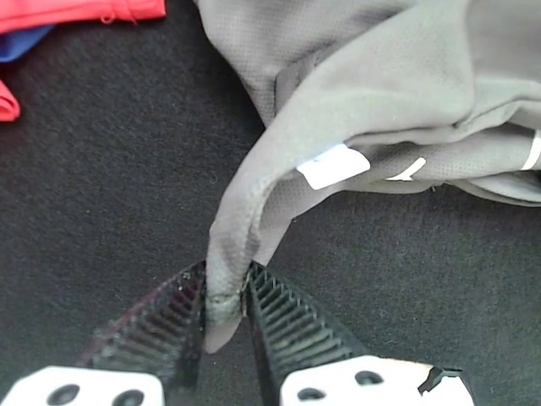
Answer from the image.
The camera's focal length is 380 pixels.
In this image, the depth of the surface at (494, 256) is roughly 191 mm.
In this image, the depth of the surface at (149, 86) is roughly 166 mm.
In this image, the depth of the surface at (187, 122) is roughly 171 mm.
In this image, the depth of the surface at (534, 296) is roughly 196 mm.
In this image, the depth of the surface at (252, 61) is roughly 142 mm.
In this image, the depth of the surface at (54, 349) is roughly 220 mm.
